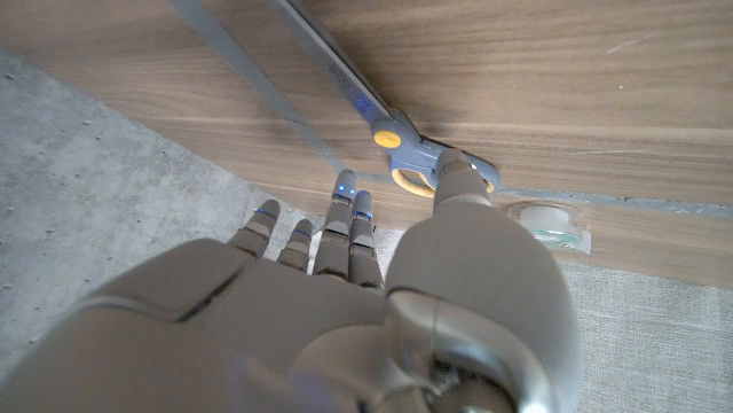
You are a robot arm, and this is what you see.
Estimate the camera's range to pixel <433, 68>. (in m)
0.115
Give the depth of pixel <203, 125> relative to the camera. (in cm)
24.4
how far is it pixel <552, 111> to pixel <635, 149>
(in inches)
2.1
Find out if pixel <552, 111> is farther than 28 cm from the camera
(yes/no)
No
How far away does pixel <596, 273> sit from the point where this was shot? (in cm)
39.7
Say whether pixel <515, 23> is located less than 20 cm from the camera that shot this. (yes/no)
Yes
